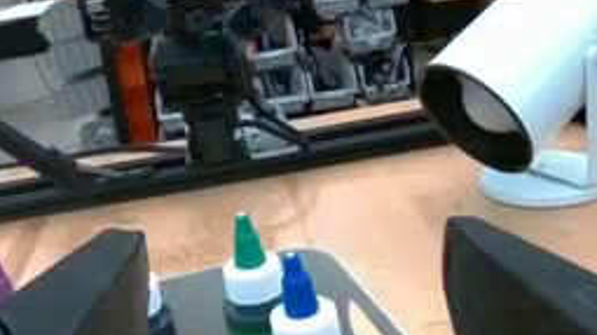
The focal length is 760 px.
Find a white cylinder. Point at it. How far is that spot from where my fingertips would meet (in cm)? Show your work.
Where the fingertips would meet: at (301, 244), depth ≈ 10.9 cm
White cylinder: at (506, 78), depth ≈ 54.4 cm
Ahead = object depth - fingertip depth = 54.4 - 10.9 = 43.5 cm
Right of the fingertips ≈ 19.1 cm
Down from the fingertips ≈ -4.5 cm
Distance = √(ahead² + right² + down²) = √(43.5² + 19.1² + (-4.5)²) = 47.7 cm
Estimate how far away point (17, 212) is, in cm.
75.2
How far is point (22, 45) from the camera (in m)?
4.095
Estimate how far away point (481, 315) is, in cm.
9.2
